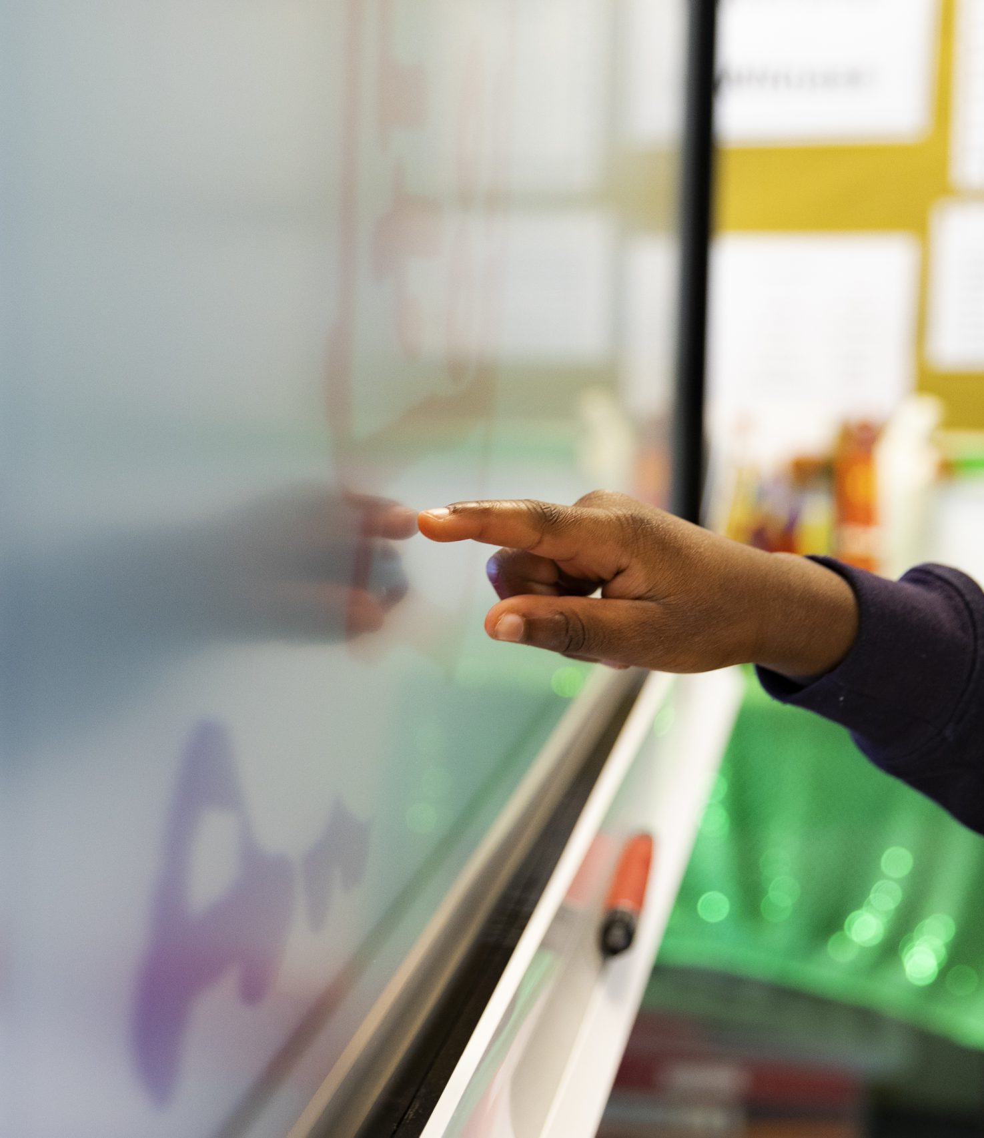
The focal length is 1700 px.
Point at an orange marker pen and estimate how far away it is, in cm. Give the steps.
Position in the image: (627, 896)
Opposite edges: (611, 955), (643, 834)
Size in pixels = √((643 − 611)² + (955 − 834)²) = 125 px
Physical size ≈ 7.0 cm
Depth = focal length × physical size ÷ size in pixels = 1700 × 7.0 ÷ 125 = 95.2 cm
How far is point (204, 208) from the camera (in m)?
0.59
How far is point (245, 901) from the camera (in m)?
0.63
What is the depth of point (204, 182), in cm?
59.1
